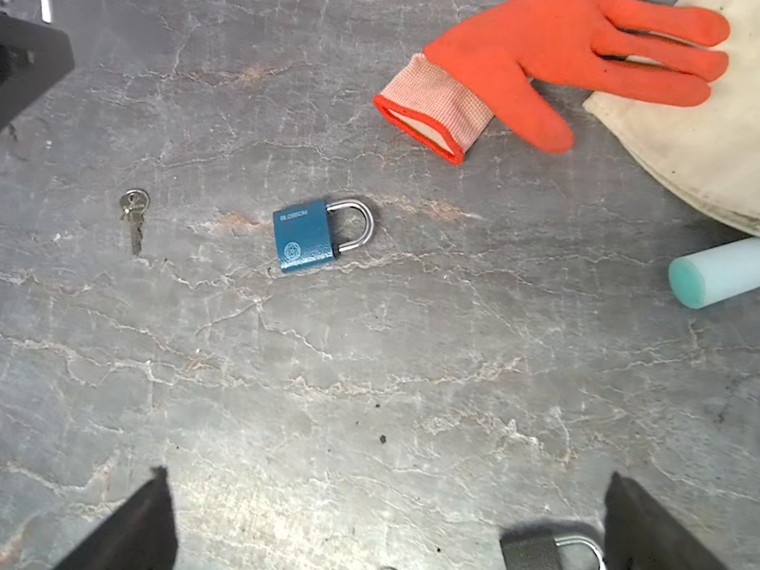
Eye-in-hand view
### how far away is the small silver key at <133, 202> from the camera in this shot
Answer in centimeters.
34.2

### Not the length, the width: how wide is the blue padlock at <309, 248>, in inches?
1.4

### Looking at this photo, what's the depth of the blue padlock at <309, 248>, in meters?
0.301

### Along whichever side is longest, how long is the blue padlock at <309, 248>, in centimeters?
6.2

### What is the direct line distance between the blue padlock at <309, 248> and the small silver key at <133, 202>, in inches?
5.4

